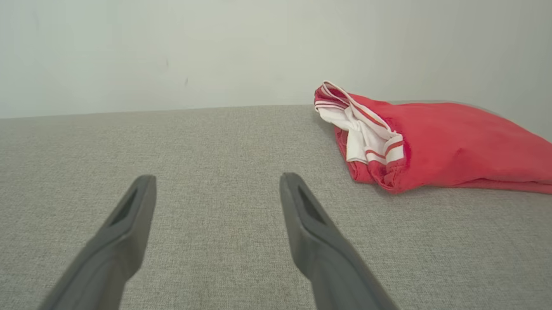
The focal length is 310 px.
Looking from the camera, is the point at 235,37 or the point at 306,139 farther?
the point at 235,37

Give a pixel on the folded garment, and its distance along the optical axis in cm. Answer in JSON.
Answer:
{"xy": [444, 145], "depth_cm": 28.5}

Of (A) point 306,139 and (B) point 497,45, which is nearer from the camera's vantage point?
(A) point 306,139

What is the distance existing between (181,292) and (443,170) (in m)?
0.226

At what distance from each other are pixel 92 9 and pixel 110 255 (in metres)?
0.612

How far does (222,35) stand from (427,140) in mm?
413

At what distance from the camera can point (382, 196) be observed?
27.2cm

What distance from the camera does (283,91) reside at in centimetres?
62.0

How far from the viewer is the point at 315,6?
0.559 metres

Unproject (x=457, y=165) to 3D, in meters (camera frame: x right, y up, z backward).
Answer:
(0.149, -0.009, -0.278)

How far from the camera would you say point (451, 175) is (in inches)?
10.89

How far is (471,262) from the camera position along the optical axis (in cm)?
21.9

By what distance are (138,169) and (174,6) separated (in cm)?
37.3

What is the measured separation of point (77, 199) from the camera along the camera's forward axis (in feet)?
0.823

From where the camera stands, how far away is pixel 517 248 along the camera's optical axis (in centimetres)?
23.2

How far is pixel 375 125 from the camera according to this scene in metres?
0.315

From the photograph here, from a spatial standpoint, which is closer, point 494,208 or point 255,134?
point 494,208

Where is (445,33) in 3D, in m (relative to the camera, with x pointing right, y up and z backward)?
(0.291, 0.211, -0.593)
